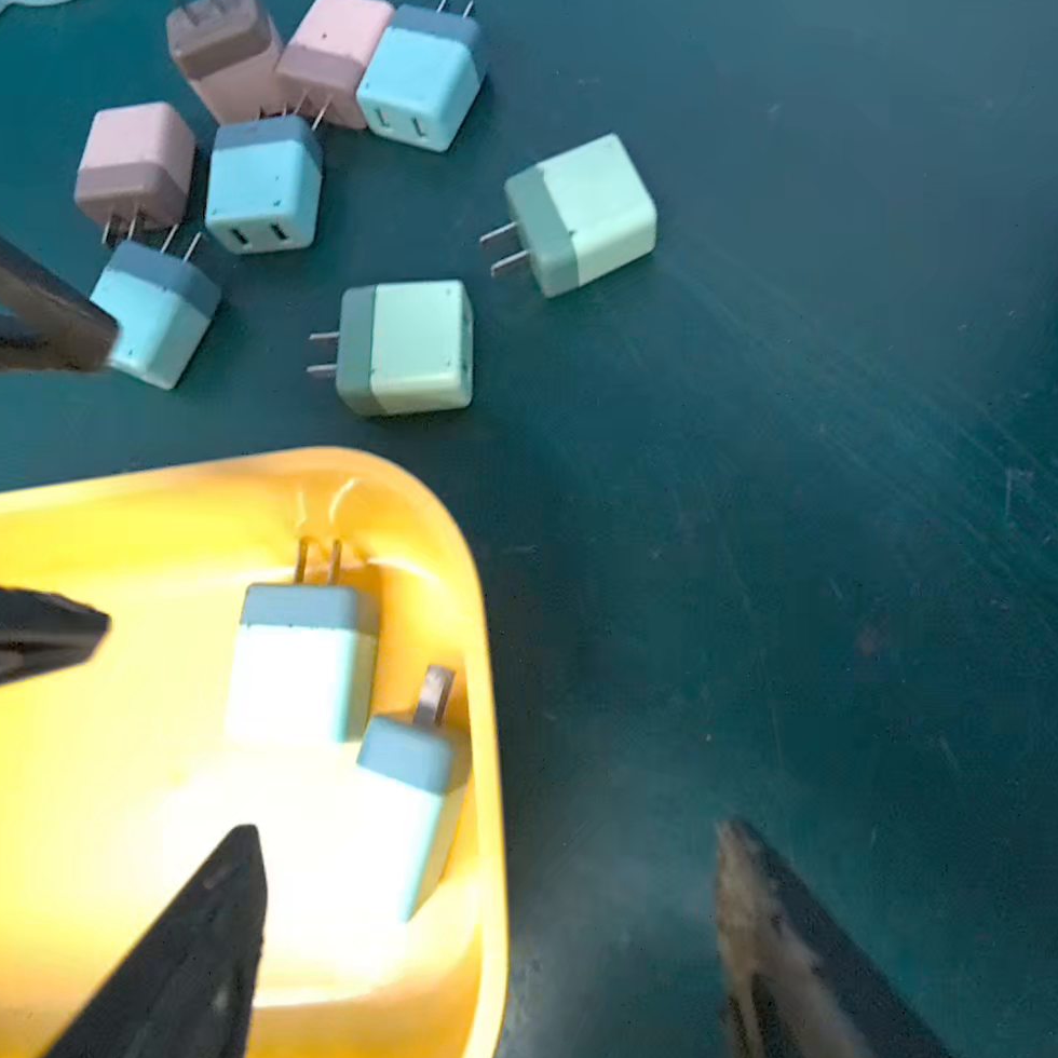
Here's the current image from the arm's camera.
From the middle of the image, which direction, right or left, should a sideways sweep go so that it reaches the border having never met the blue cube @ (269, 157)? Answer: Right.
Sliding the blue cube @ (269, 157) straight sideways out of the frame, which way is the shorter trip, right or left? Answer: Left.
